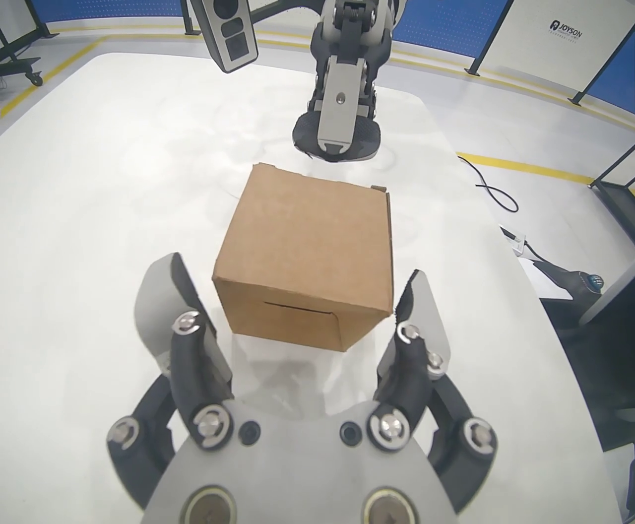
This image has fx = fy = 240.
Input: the carton how wide
I need it in mm.
Output: 77 mm
Input: distance from the table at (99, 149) to the carton at (308, 247)? I need it in mm.
Output: 290 mm
